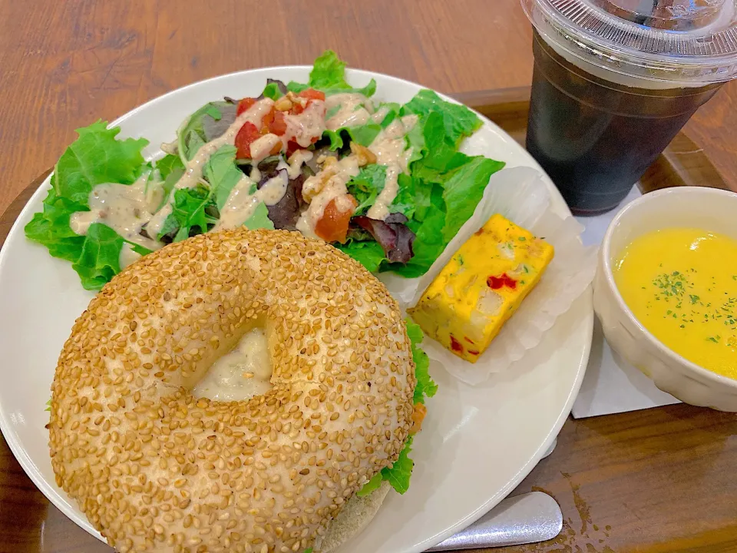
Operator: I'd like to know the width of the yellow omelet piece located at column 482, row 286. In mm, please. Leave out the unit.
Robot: 28
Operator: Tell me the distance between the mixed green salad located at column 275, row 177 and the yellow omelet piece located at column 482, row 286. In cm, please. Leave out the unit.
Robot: 9.1
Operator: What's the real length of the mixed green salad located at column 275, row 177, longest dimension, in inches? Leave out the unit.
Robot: 6.9
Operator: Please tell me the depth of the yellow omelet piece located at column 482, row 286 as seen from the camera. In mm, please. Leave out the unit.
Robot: 238
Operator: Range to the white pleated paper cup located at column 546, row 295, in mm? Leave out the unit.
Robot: 247
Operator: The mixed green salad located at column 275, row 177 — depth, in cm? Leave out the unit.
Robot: 26.5
